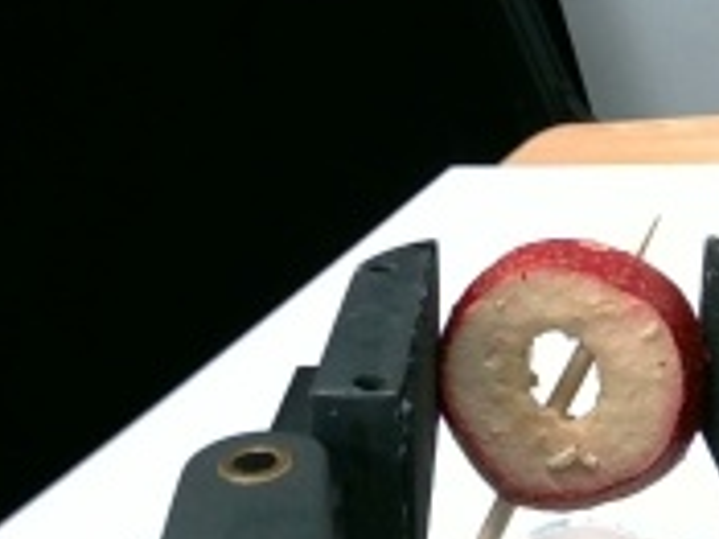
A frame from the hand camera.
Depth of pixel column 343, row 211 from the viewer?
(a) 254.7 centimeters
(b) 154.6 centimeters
b
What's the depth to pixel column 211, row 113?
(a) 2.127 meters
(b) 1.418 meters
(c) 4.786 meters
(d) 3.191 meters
b
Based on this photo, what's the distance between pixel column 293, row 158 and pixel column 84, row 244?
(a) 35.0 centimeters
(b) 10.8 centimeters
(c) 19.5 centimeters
a
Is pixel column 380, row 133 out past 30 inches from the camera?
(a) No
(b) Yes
b
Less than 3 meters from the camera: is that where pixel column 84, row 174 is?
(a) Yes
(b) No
a
